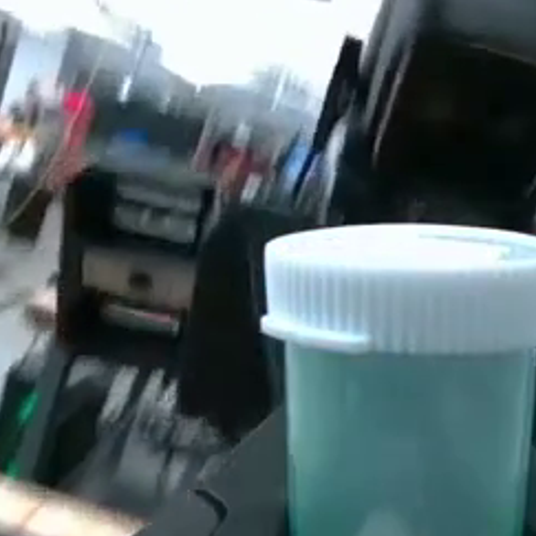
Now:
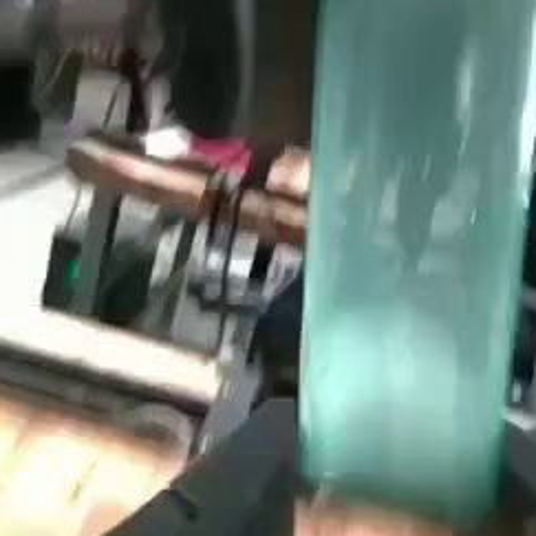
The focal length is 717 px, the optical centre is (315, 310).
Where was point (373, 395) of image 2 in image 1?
moved
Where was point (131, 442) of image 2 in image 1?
out of view
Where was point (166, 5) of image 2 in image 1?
moved
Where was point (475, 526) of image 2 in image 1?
on the gripper
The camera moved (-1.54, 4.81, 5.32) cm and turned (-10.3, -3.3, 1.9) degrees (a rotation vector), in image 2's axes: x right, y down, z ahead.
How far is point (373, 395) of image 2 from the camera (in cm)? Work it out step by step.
Match in image 1: it moved, so can't triangulate
Estimated depth: about 8.2 cm
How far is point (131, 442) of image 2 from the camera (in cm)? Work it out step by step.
Match in image 1: out of view, so can't triangulate
Estimated depth: about 61.4 cm
